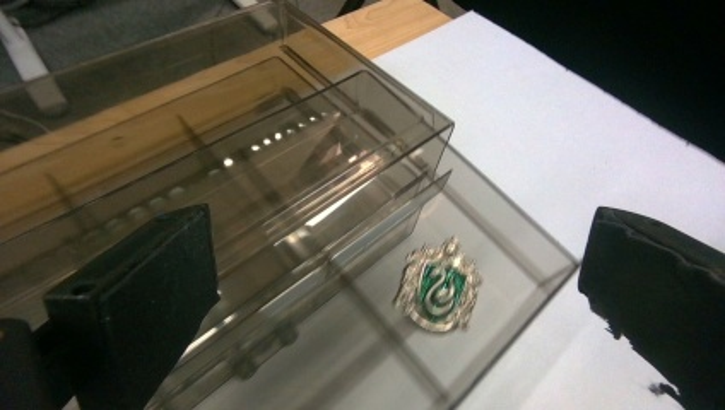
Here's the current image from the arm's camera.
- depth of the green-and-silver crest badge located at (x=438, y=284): 0.23m
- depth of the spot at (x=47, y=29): 1.38m
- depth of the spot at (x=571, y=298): 0.24m
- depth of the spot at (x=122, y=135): 0.20m
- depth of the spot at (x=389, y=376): 0.20m
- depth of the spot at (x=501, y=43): 0.39m
